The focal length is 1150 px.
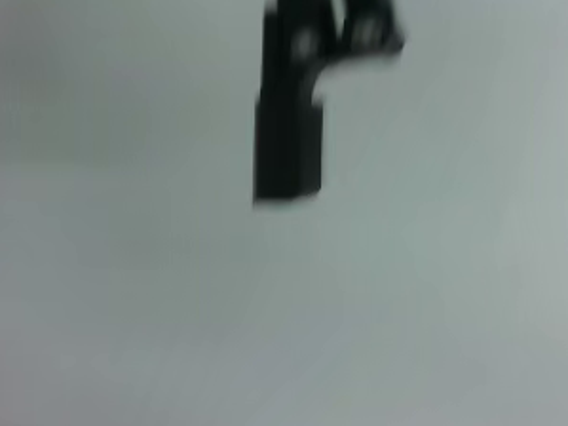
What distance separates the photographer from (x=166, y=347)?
0.942ft

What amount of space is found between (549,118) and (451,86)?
0.029 m

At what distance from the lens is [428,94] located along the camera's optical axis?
1.084 ft

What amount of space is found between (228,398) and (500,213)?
0.091 meters

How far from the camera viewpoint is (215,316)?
0.959 feet

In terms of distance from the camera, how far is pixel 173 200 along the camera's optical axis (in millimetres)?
304

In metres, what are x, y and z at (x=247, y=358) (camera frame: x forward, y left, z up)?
(0.289, 0.009, -0.036)

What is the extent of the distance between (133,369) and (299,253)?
0.175ft

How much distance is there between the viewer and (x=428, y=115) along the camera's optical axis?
328 millimetres

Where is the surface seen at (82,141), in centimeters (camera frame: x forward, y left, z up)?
(30.8, 5.4, 1.9)

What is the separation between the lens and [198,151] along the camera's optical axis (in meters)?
0.312

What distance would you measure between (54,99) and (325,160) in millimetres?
76

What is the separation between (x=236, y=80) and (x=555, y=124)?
0.091 meters

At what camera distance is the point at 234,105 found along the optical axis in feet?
1.050

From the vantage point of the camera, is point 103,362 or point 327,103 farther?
point 327,103

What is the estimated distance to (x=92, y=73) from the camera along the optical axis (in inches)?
12.52

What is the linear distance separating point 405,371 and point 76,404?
0.082 m

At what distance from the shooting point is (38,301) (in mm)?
287

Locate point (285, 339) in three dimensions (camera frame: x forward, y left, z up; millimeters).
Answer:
(293, 0, -32)
